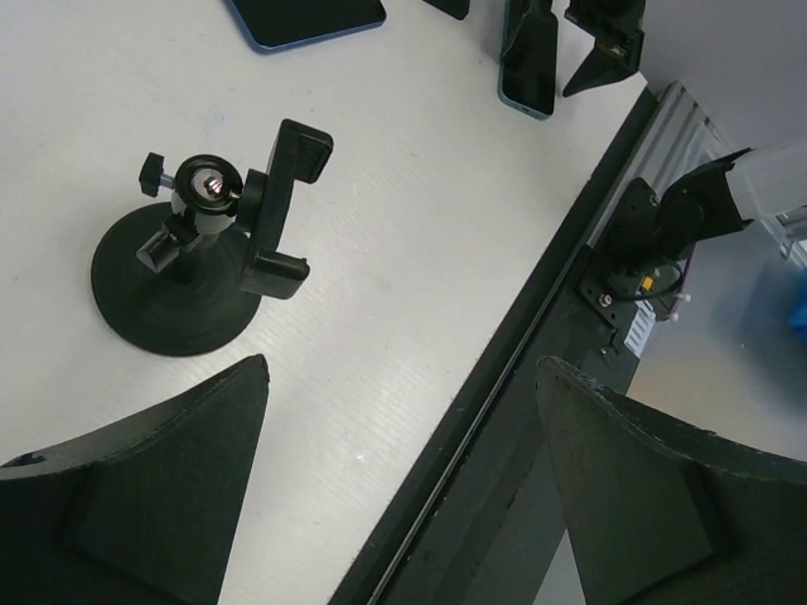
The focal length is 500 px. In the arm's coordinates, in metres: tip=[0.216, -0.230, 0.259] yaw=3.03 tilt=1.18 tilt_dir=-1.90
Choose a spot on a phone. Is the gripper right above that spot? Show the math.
Phone: pixel (272, 24)
Where the gripper would land: (247, 404)
Gap right in the image ≈ -0.007 m, ignoring height (the point only appears right of the landing spot because of the viewpoint)
Gap up in the image ≈ 0.317 m
Image right, in the arm's axes = (cos(yaw), sin(yaw)) = (cos(3.03), sin(3.03)) = (-0.994, 0.111)
Image up, in the arm's axes = (-sin(yaw), cos(yaw)) = (-0.111, -0.994)
Move = gap right × image right + gap up × image up = -0.007 × (-0.994, 0.111) + 0.317 × (-0.111, -0.994) = (-0.028, -0.316) m
New position = tip + move = (0.216, -0.230) + (-0.028, -0.316) = (0.188, -0.546) m
Distance to move = √((-0.028)² + (-0.316)²) = 0.317 m
Lined up (within 0.02 m)? 0.317 ≥ 0.02, so no
